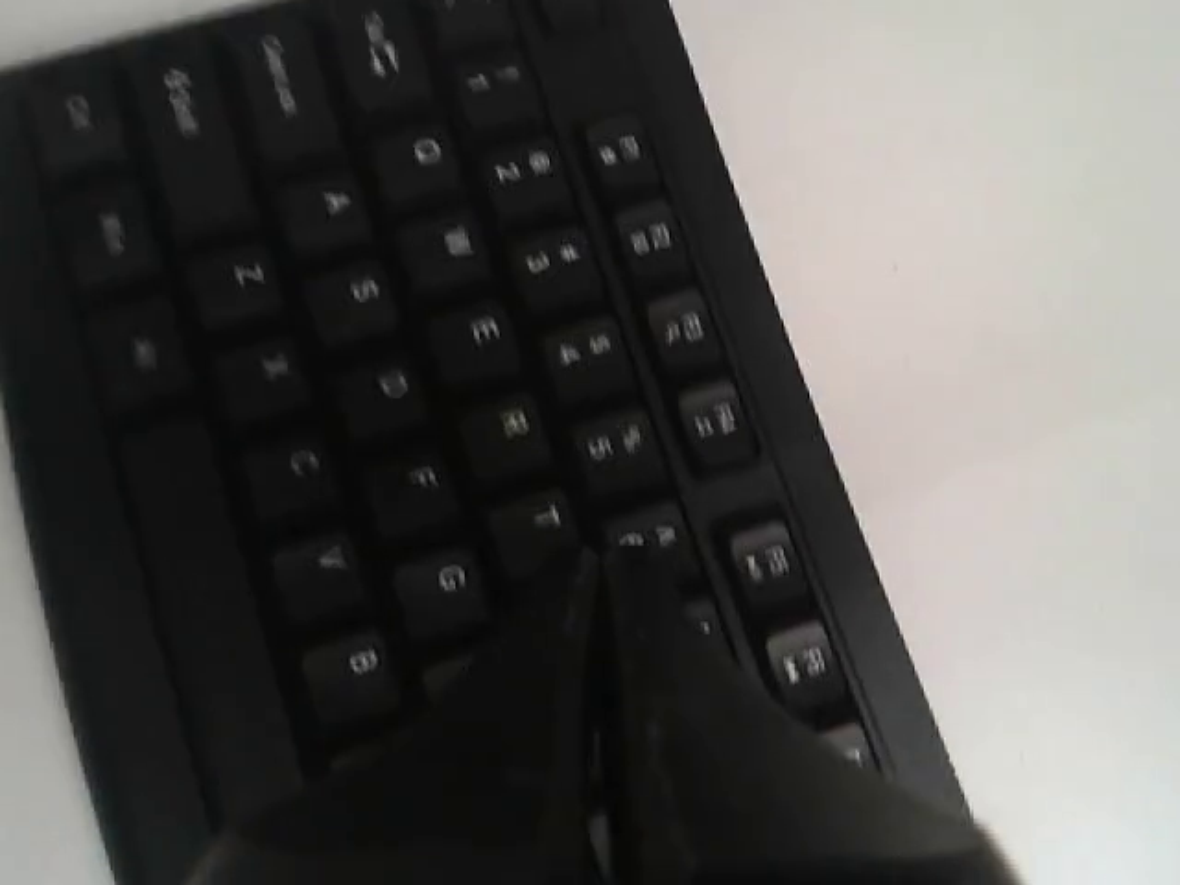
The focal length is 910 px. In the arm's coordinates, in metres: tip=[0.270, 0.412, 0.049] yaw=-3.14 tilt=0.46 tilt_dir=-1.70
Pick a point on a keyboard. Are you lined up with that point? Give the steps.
Keyboard: at (388, 305)
Where the gripper would land: (577, 616)
Error right in the picture ≈ -0.036 m
Error up in the picture ≈ 0.056 m
Picture right, in the arm's axes = (cos(yaw), sin(yaw)) = (cos(-3.14), sin(-3.14)) = (-1.000, -0.002)
Picture up, in the arm's axes = (-sin(yaw), cos(yaw)) = (0.002, -1.000)
Move = error right * picture right + error up * picture up = -0.036 * (-1.000, -0.002) + 0.056 * (0.002, -1.000) = (0.036, -0.056) m
Goal = tip + move = (0.270, 0.412) + (0.036, -0.056) = (0.306, 0.356) m
Distance to move = sqrt(0.036^2 + (-0.056)^2) = 0.067 m
Lined up (within 0.02 m)? 0.067 >= 0.02, so no
